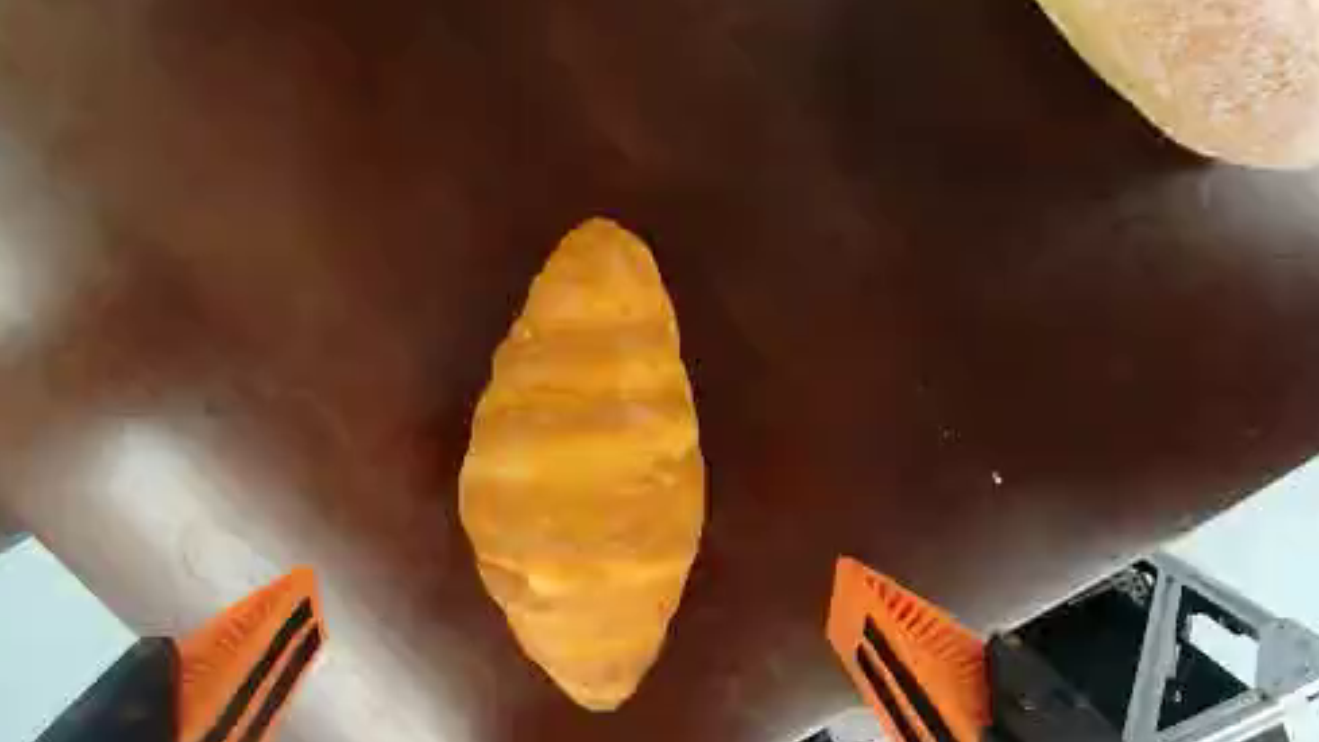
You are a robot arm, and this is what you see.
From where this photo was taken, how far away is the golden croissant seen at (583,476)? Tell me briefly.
The camera is separated from the golden croissant seen at (583,476) by 15.9 centimetres.

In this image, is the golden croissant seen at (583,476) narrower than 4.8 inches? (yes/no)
Yes.

